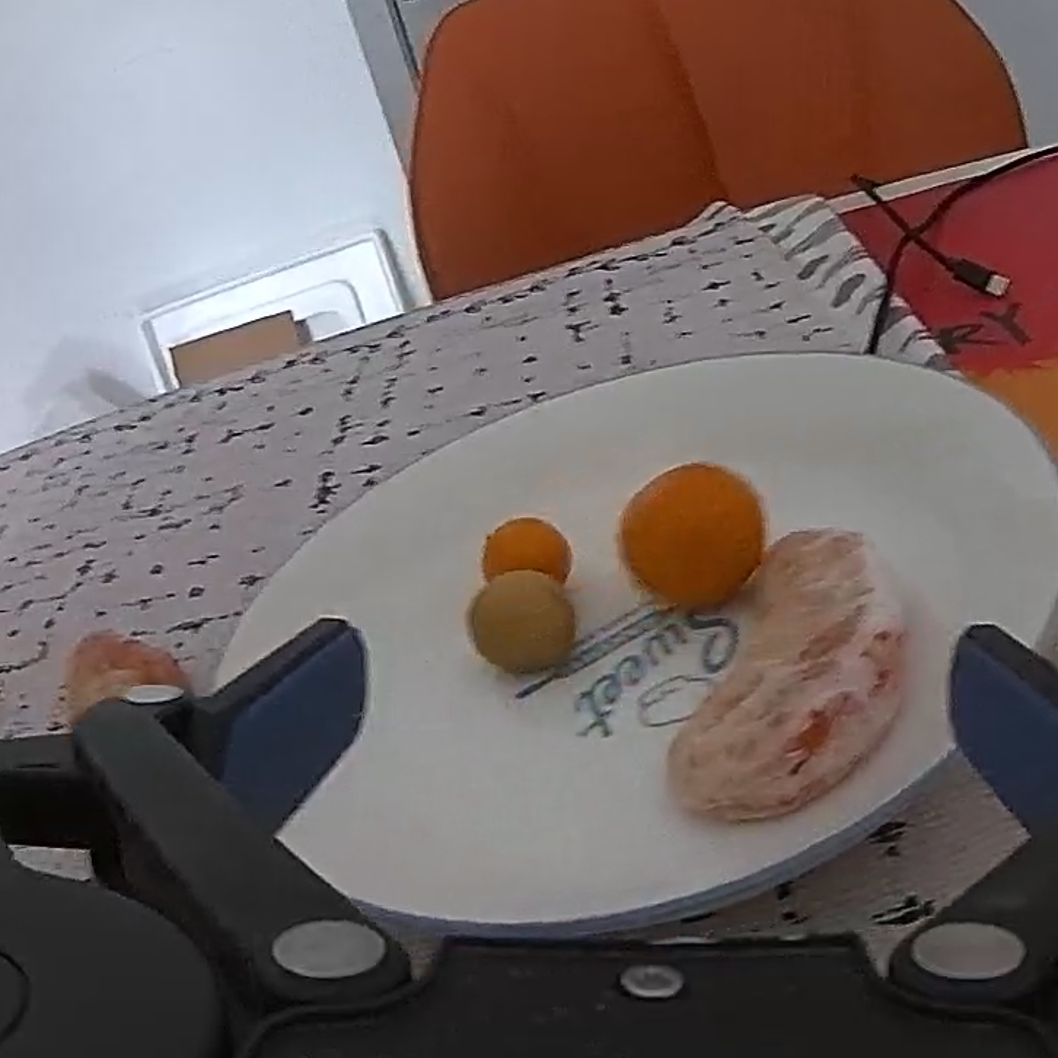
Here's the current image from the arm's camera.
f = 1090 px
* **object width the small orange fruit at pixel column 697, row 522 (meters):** 0.036
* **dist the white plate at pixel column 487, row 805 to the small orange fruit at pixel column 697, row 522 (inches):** 3.3
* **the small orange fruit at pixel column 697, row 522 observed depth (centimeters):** 26.3
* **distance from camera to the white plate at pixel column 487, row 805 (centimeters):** 23.0
